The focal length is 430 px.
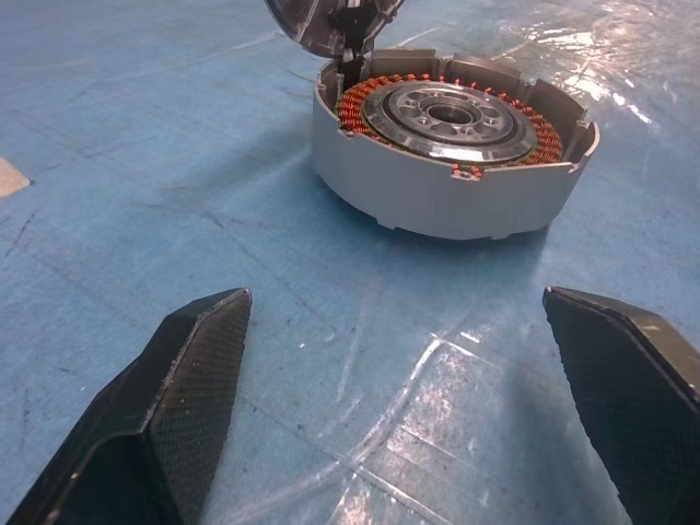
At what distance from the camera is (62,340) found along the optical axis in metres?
0.105

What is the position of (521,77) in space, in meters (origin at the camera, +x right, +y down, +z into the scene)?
(0.065, -0.072, 0.166)

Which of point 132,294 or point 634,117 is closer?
point 132,294

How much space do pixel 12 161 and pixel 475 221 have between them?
0.529 feet

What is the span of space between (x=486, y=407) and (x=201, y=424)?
6.6 cm

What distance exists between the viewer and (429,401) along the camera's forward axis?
10.4 centimetres

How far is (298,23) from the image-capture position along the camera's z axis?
0.135 metres

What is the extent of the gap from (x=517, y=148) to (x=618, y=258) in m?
0.054

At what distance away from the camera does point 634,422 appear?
0.228 feet

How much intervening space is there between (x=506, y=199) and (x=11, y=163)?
16.8 centimetres

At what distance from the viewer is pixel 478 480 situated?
0.306 feet

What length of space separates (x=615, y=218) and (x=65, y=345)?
0.187 m

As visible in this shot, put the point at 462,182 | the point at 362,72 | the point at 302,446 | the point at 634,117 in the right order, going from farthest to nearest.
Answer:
the point at 634,117
the point at 362,72
the point at 462,182
the point at 302,446

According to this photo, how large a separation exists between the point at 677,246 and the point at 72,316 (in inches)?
7.84

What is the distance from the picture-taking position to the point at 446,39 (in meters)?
0.301

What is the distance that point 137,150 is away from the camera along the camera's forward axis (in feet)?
0.543

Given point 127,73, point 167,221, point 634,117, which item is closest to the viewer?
point 167,221

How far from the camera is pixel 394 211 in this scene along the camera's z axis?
12.7cm

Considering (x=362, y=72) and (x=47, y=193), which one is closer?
(x=47, y=193)

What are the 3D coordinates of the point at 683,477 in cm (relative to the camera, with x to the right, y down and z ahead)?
(4.6, 3.0, 6.0)

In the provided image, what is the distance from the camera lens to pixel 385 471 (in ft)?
0.301

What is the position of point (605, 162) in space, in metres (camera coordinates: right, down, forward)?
(0.116, -0.047, 0.197)
